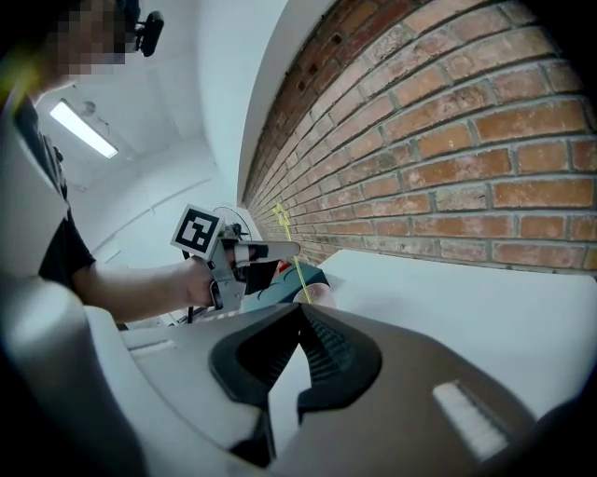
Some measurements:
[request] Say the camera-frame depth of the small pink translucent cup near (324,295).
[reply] Around 0.255 m
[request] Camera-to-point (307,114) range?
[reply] Around 0.388 m
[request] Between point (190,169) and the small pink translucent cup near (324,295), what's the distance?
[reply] Around 3.007 m
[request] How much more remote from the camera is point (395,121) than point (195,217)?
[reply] Around 0.054 m
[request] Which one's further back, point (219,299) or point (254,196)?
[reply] Point (254,196)
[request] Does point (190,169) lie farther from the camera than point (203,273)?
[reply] Yep
